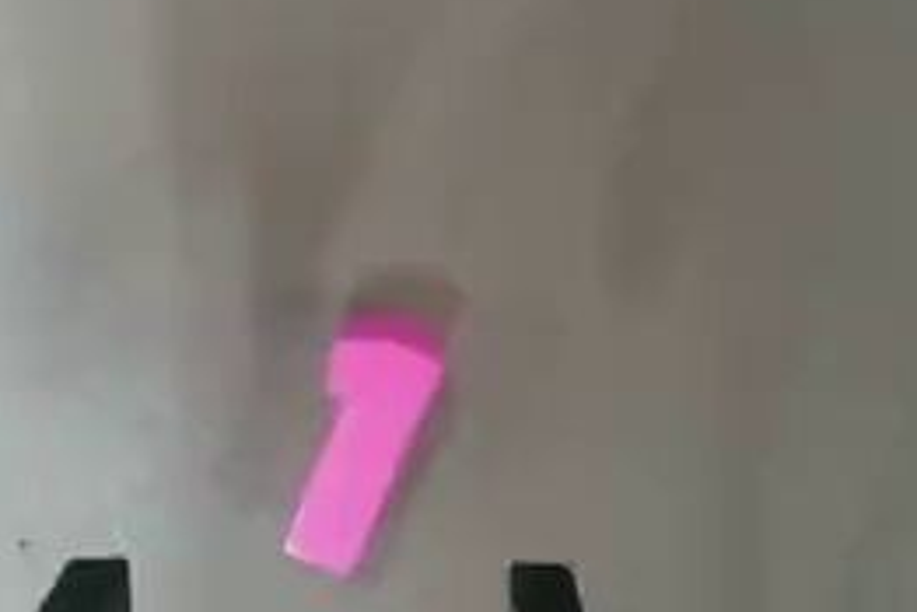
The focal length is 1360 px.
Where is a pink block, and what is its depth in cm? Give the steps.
Position in the image: (383, 368)
Edges: (301, 560), (406, 320)
Apparent span = sqrt((406 - 301)^2 + (560 - 320)^2) = 262 px
True span ≈ 3.9 cm
Distance from the camera = focal length * true span / apparent span = 1360 * 3.9 / 262 = 20.2 cm
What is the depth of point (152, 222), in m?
0.200
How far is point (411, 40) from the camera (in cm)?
19.2
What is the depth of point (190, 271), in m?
0.201
